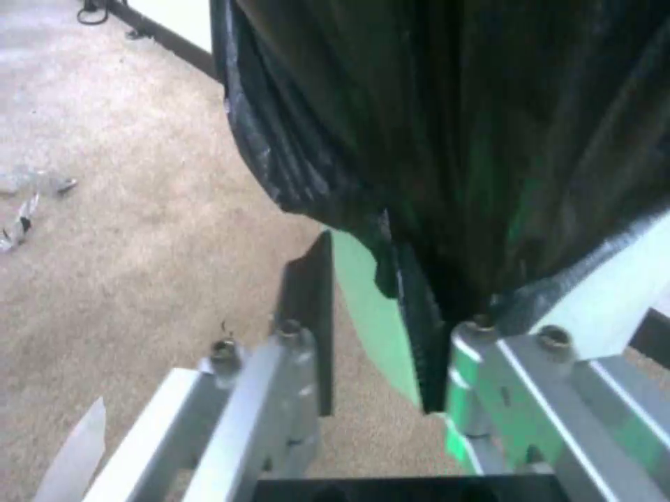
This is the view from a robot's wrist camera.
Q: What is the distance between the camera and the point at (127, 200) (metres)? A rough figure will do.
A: roughly 0.62 metres
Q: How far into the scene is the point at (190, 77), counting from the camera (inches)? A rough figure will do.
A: roughly 38 inches
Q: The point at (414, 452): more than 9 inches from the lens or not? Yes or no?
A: yes
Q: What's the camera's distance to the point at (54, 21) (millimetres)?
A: roughly 1087 millimetres
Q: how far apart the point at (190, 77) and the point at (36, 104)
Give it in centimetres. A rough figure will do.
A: roughly 35 centimetres
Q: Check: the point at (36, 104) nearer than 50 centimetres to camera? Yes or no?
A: no
